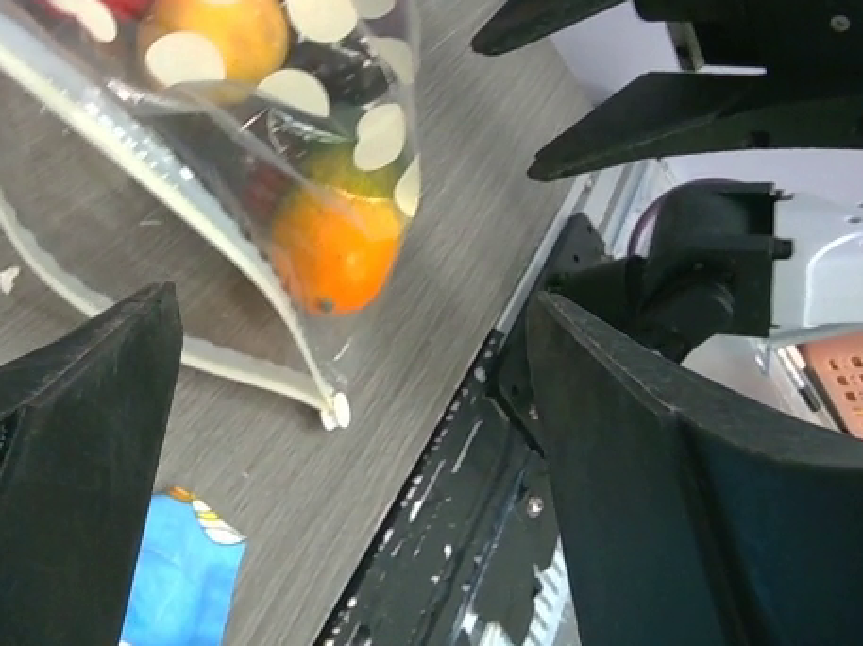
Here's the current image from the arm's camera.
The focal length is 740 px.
### Starting from the blue cartoon-print cloth at (x=187, y=563), which way in the image do you go to reach the bag at (x=176, y=36): up or down?
a: down
b: up
b

### Moving right, would the gripper be retreating from the blue cartoon-print cloth at (x=187, y=563)?
a: Yes
b: No
a

### In which horizontal direction in the image should the gripper be moved to increase its clearance from the bag at (x=176, y=36)?
a: right
b: left
a

